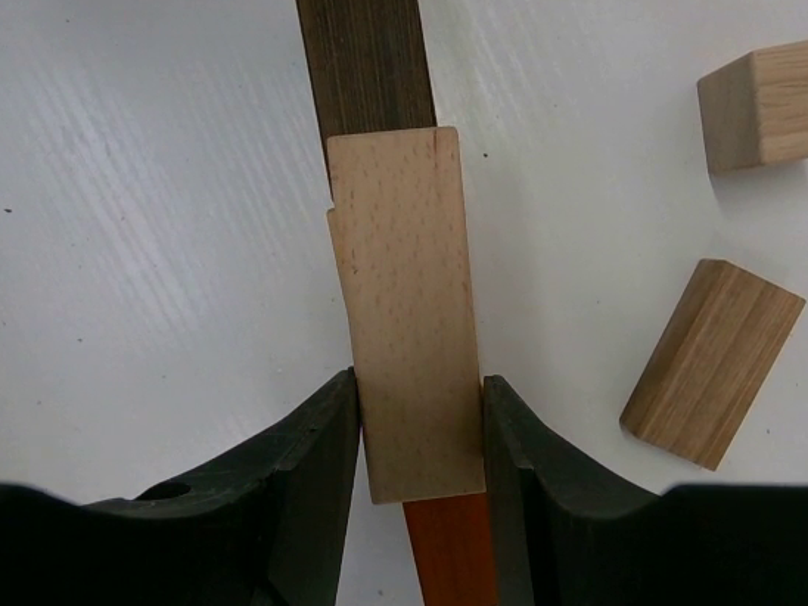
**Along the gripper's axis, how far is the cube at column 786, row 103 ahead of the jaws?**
5.6 centimeters

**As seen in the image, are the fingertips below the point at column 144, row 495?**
no

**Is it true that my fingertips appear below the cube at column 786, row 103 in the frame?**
yes

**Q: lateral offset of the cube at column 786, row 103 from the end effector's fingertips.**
9.4 centimeters to the right

